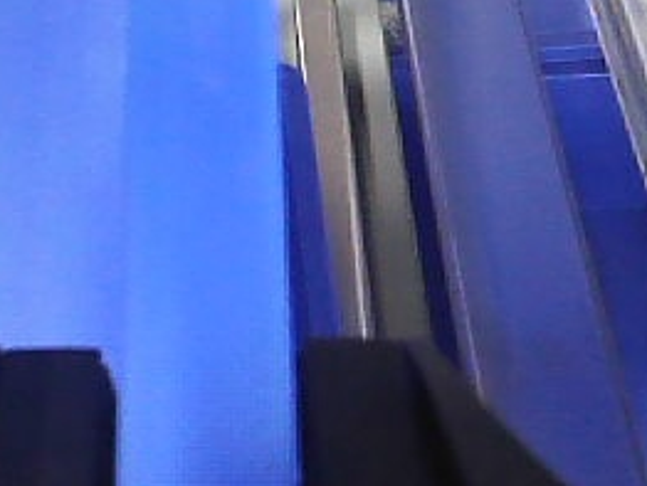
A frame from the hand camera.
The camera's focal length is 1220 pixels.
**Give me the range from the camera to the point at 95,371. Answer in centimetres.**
10.4 centimetres.

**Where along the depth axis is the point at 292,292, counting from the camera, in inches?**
4.7 inches.

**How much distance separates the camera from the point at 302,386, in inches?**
4.2 inches.

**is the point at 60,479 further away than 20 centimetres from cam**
No.

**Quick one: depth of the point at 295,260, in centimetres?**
13.4 centimetres.

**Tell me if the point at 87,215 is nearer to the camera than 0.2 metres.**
No.

